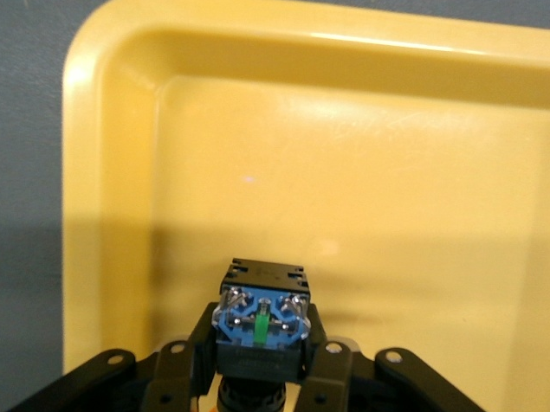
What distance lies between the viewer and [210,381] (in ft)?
0.435

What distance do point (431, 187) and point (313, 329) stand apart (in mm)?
87

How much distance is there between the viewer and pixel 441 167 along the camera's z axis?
0.158 metres

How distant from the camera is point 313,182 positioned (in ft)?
0.507

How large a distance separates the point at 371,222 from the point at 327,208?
22mm

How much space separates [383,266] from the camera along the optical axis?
161 mm

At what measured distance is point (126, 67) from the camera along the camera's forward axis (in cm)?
11.9

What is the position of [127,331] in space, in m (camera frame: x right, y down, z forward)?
(-0.062, 0.053, 0.141)

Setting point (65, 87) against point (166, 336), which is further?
point (166, 336)

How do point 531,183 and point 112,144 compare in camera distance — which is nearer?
point 112,144

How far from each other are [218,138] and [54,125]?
74 millimetres

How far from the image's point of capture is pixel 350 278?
161mm

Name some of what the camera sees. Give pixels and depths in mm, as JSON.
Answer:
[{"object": "yellow tray", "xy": [110, 171], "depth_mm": 123}, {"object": "blue-bodied button", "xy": [261, 324], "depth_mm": 126}]

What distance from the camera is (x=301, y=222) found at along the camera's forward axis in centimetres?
15.6

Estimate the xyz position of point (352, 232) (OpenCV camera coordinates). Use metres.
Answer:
(0.037, 0.013, 0.158)

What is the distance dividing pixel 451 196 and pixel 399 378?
0.096m

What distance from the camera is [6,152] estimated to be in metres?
0.150
